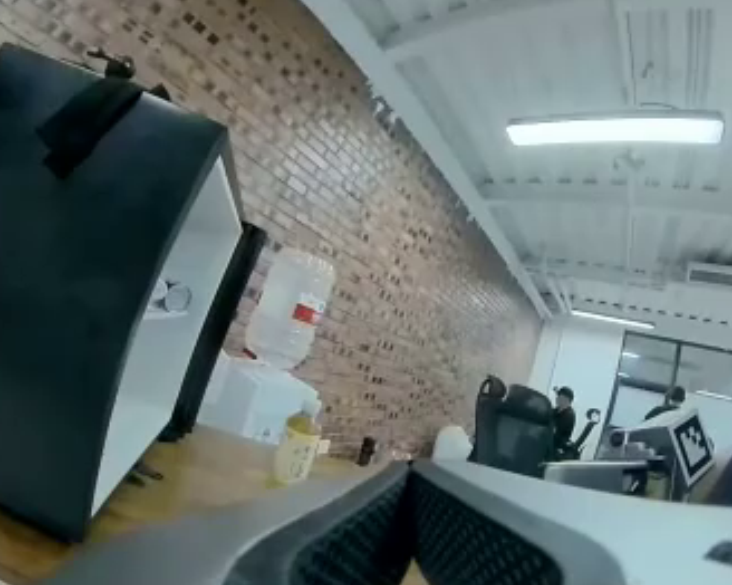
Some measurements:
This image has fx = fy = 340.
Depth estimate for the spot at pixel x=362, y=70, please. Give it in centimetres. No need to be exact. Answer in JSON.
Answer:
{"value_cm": 179}
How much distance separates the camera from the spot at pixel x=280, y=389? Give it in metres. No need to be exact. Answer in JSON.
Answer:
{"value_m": 1.16}
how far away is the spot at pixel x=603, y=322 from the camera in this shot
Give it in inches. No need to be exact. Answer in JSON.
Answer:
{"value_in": 161}
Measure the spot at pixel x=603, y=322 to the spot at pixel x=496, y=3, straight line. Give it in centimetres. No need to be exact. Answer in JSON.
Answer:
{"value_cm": 431}
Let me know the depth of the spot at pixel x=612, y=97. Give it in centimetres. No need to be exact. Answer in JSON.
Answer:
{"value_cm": 165}
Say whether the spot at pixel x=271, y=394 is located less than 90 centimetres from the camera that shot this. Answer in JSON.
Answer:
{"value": false}
